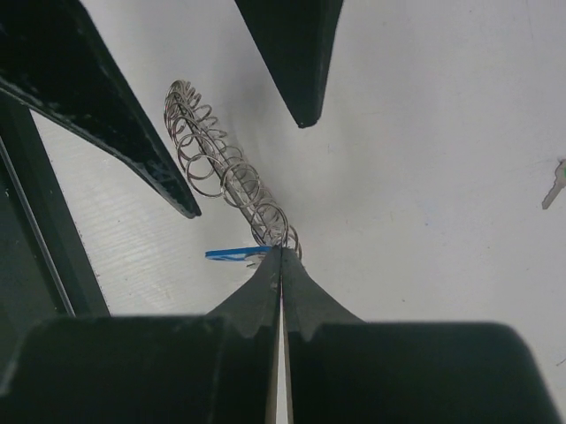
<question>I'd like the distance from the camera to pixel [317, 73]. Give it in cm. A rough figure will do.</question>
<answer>approximately 12 cm</answer>
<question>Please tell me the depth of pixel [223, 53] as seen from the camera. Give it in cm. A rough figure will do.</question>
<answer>approximately 29 cm</answer>
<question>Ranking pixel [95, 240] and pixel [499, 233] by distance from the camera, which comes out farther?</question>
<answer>pixel [499, 233]</answer>
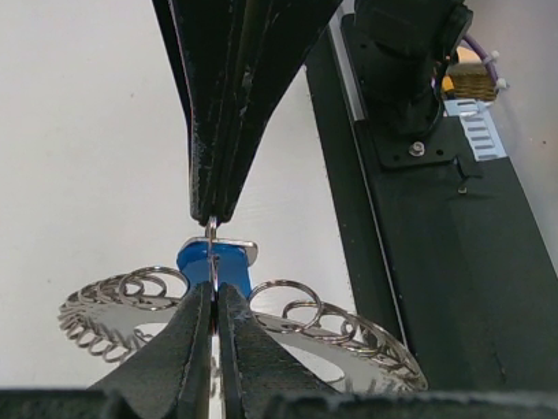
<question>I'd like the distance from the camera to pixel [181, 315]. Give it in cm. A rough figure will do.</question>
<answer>approximately 12 cm</answer>
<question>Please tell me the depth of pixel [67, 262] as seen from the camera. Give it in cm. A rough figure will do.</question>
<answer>approximately 46 cm</answer>
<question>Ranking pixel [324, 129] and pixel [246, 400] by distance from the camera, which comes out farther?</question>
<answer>pixel [324, 129]</answer>
